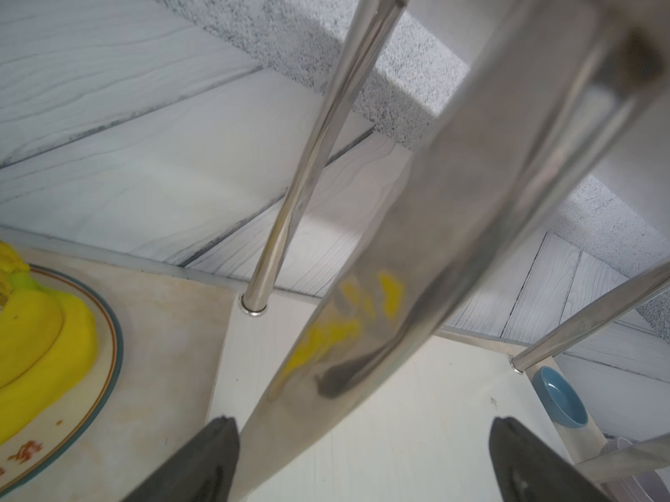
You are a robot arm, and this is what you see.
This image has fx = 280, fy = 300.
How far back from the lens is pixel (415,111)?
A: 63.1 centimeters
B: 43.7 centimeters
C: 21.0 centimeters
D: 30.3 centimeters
D
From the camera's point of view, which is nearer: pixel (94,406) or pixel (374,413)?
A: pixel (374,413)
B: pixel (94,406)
B
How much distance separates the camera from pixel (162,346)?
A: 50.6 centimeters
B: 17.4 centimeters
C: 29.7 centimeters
C
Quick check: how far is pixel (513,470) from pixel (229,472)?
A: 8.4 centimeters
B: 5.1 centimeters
A
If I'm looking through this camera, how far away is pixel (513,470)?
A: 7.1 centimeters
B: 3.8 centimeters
A
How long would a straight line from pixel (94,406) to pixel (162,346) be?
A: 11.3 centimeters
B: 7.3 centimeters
B
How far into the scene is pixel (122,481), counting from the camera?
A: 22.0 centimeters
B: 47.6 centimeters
A
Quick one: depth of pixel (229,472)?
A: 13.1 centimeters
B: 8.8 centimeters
B
